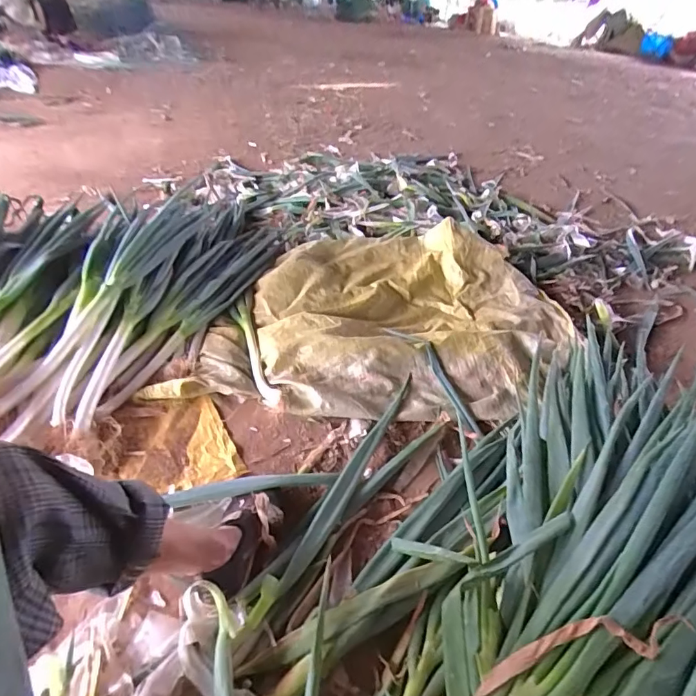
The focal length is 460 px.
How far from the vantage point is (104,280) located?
116.0cm

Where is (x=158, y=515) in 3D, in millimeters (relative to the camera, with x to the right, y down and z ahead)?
(-223, 197, 544)

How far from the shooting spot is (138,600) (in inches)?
28.04

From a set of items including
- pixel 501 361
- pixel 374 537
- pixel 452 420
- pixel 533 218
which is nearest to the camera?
pixel 374 537

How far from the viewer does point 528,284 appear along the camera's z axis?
140.6 cm

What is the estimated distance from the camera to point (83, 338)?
1.051m

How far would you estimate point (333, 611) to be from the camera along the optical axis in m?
0.675

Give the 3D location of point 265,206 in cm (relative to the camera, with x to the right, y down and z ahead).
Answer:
(-31.5, -54.2, 177.4)

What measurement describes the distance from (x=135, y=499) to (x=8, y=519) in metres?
0.148

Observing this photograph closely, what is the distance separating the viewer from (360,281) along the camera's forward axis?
55.16 inches

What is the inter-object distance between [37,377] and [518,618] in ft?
3.180

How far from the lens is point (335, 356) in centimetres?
110.1

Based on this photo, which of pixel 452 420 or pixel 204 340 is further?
pixel 204 340

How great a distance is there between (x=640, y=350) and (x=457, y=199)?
0.913m

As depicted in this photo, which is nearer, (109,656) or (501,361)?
(109,656)

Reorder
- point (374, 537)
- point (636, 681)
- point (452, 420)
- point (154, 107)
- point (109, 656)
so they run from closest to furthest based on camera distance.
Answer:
point (636, 681)
point (109, 656)
point (374, 537)
point (452, 420)
point (154, 107)

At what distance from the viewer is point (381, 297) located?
53.13 inches

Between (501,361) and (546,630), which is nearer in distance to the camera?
(546,630)

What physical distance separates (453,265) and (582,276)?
444 mm

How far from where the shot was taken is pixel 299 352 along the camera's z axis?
110.6cm

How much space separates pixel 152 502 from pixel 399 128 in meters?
2.638

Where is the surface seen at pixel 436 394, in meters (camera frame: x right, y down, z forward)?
(0.205, 0.107, 1.072)

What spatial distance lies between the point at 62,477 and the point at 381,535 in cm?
53.3
